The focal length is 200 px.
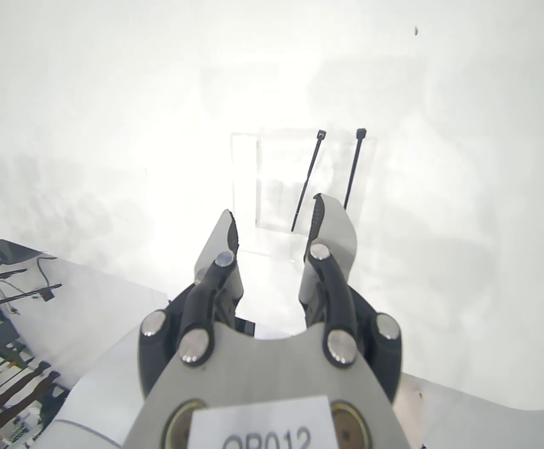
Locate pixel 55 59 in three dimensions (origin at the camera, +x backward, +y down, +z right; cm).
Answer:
(-20.0, -16.5, -23.6)

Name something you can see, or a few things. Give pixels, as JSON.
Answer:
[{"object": "clear acrylic stand", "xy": [245, 169]}]

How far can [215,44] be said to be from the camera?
0.15 metres

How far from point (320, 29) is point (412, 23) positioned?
5.5cm

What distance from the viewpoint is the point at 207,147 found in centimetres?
18.4

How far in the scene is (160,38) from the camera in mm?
163

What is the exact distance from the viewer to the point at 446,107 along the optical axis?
4.85 inches

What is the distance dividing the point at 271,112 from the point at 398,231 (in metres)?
0.14

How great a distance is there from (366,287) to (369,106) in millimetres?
153

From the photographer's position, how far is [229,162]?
7.17 inches

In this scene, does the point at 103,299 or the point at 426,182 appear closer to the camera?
the point at 426,182

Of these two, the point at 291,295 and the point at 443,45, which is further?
the point at 291,295

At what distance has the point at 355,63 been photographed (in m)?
0.13

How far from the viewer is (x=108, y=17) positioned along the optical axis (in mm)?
169

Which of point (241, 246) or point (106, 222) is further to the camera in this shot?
point (106, 222)

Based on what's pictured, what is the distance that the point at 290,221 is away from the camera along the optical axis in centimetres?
18.3

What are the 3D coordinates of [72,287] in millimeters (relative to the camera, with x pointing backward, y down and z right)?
(-1859, 732, -2013)

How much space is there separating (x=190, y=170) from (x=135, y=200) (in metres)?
0.10
